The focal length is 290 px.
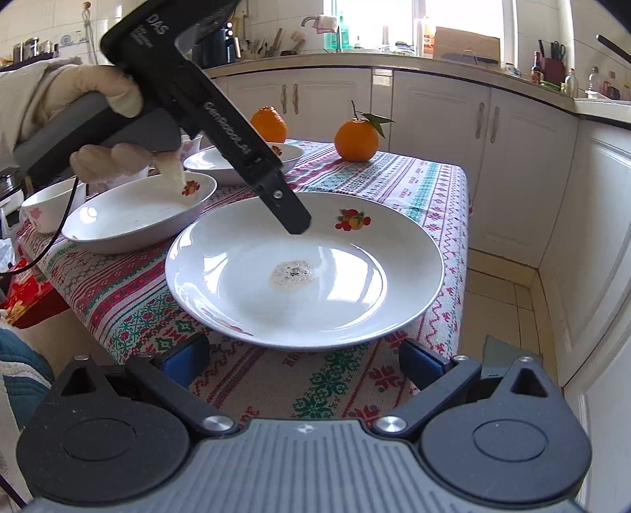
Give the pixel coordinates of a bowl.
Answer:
[47,205]

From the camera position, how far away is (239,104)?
129.3 cm

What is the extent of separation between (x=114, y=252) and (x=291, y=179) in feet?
0.864

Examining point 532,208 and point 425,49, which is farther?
point 425,49

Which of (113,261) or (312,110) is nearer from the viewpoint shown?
(113,261)

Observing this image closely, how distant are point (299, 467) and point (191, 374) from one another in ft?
0.281

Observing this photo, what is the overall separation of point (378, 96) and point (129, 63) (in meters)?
1.115

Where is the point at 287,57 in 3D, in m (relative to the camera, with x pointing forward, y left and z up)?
(1.018, 0.077, 0.915)

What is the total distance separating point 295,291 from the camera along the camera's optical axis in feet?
0.637

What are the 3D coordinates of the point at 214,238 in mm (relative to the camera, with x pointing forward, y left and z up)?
(222, 71, 25)

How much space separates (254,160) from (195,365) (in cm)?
10.5

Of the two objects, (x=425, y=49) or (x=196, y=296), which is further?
(x=425, y=49)

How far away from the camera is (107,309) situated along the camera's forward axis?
0.177 meters

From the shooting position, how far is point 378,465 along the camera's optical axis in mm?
42

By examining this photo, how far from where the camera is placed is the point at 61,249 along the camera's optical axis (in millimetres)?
253

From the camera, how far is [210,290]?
0.604 feet

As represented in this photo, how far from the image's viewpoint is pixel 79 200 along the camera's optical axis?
11.75 inches

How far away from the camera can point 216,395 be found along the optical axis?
13.3cm
